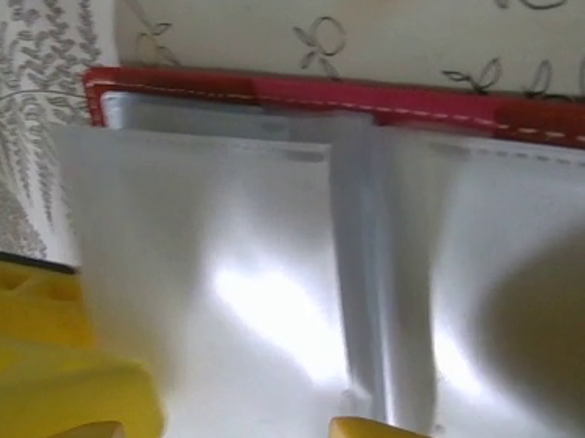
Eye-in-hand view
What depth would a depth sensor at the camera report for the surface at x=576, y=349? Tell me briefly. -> 7.8 centimetres, roughly.
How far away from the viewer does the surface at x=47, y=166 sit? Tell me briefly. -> It's 19.7 centimetres away.
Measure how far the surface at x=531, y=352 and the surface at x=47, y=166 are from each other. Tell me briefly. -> Roughly 16.5 centimetres in a straight line.
